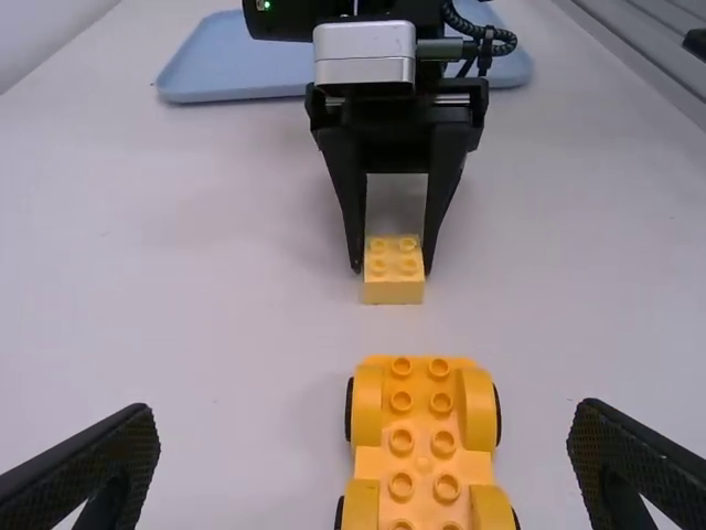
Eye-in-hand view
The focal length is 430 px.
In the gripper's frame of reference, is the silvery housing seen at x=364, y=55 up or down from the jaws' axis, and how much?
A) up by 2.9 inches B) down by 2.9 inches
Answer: A)
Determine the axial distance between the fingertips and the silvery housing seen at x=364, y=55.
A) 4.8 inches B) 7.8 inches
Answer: A)
